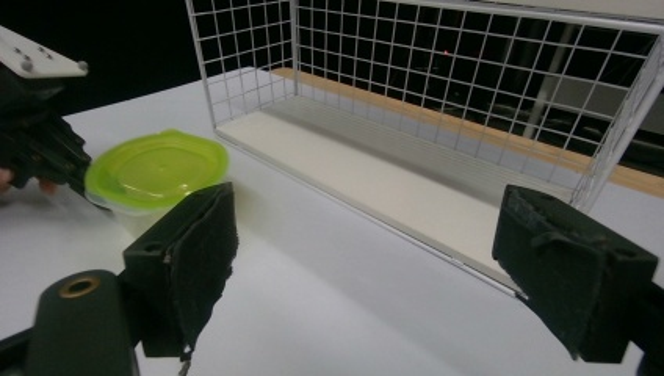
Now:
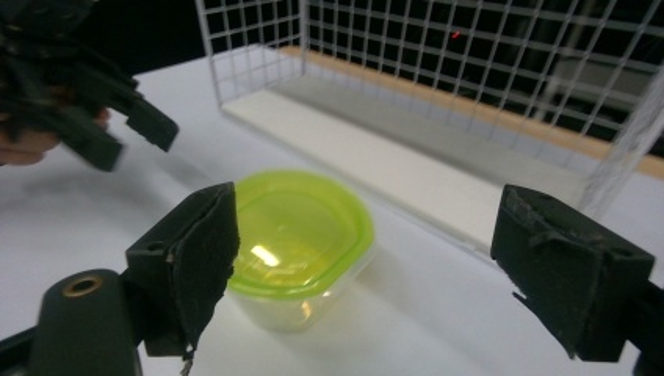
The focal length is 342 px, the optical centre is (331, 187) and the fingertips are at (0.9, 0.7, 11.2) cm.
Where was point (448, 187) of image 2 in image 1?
[437, 203]
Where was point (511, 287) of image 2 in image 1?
[503, 297]
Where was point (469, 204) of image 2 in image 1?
[457, 220]
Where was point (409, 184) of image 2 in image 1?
[399, 201]
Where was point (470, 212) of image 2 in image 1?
[458, 227]
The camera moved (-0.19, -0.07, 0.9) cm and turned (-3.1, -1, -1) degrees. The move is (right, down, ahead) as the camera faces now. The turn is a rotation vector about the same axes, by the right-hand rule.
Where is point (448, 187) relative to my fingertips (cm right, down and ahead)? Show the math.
Match in image 1: (437, 203)
Lens distortion: small
Without the rotation = (437, 203) rotated by (3.1, 1, 1) degrees = (443, 186)
Parallax in x = 443 - 448 = -5 px, too small to triangulate
Depth ≈ 31.4 cm
Right of the camera = (x - centre x) · depth / focal length = (448 - 331) · 31.4 / 342 = 10.7 cm
Down from the camera = (y - centre y) · depth / focal length = (187 - 187) · 31.4 / 342 = 0.0 cm
Offset = (right, down, depth) - fingertips = (10.7, 0.0, 31.4) - (0.9, 0.7, 11.2) = (9.8, -0.7, 20.2) cm
Between the fingers? no
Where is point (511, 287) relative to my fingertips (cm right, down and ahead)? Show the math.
Match in image 1: (503, 297)
Lens distortion: small
Without the rotation = (503, 297) rotated by (3.1, 1, 1) degrees = (506, 281)
Parallax in y = 281 - 287 = -6 px, too small to triangulate
Depth ≈ 24.5 cm
Right of the camera = (x - centre x) · depth / focal length = (511 - 331) · 24.5 / 342 = 12.9 cm
Down from the camera = (y - centre y) · depth / focal length = (287 - 187) · 24.5 / 342 = 7.2 cm
Offset = (right, down, depth) - fingertips = (12.9, 7.2, 24.5) - (0.9, 0.7, 11.2) = (12.0, 6.5, 13.3) cm
Between the fingers? no
